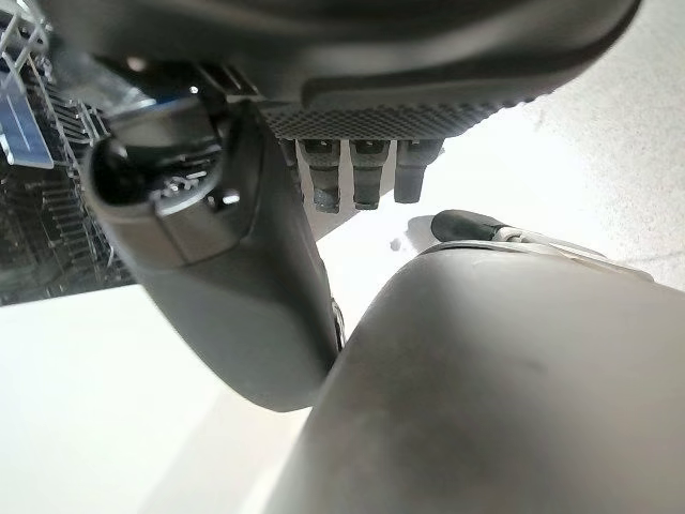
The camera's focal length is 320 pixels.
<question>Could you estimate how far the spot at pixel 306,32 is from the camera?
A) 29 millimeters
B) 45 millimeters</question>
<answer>B) 45 millimeters</answer>
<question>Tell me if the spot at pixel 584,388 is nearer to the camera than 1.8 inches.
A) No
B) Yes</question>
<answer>A) No</answer>
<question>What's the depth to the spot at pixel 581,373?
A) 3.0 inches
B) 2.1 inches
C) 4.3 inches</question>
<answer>A) 3.0 inches</answer>
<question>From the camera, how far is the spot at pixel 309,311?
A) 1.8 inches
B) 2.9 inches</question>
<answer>B) 2.9 inches</answer>
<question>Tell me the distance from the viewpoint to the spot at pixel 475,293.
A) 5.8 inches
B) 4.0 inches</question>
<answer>B) 4.0 inches</answer>
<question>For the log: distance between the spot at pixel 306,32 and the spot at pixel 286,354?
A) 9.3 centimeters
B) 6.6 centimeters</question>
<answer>B) 6.6 centimeters</answer>
